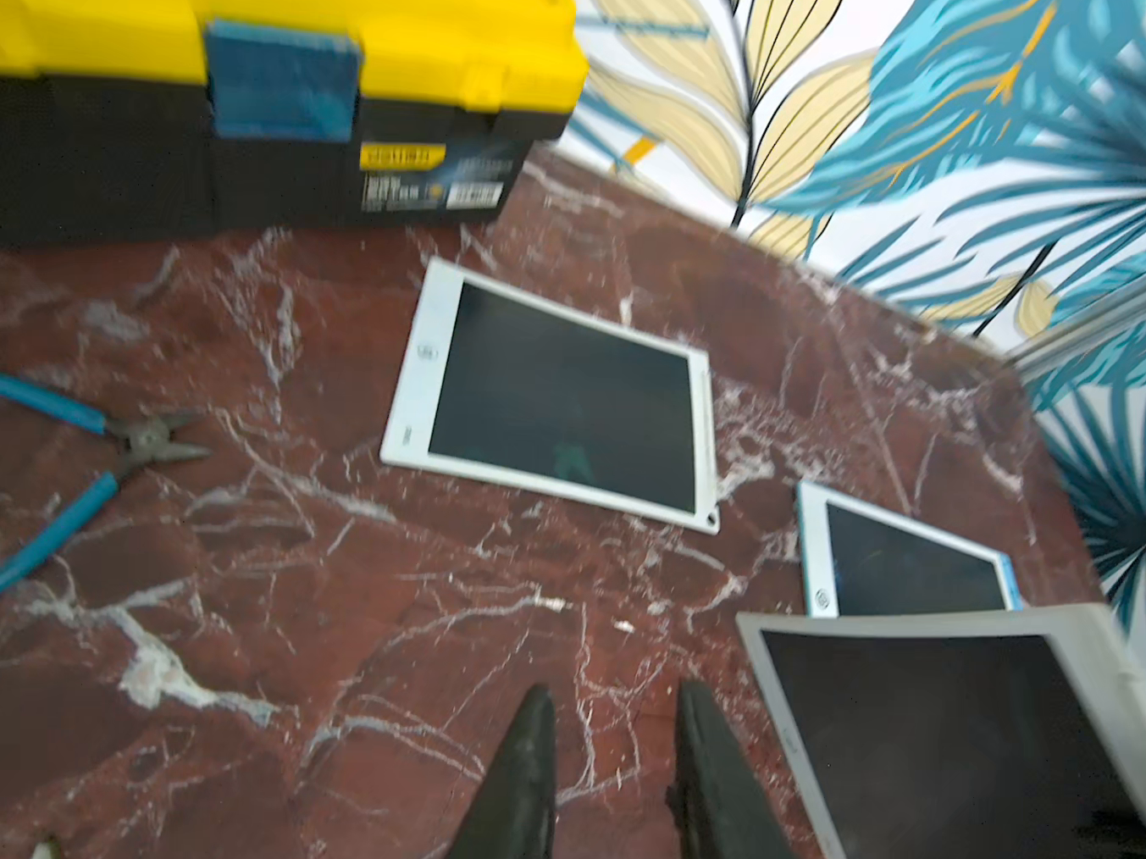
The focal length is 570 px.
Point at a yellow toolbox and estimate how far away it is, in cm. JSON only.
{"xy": [100, 57], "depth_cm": 23.5}
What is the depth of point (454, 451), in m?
0.373
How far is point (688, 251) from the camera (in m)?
0.591
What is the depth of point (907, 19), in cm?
50.2
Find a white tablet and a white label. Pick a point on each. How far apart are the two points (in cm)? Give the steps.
White tablet: pixel (540, 399), depth ≈ 42.1 cm
White label: pixel (473, 195), depth ≈ 42.9 cm
Gap in the image plane ≈ 15.3 cm
Depth gap = 42.9 - 42.1 = 0.8 cm
Straight-line distance = √(gap in the image plane² + depth gap²) = √(15.3² + 0.8²) = 15.3 cm
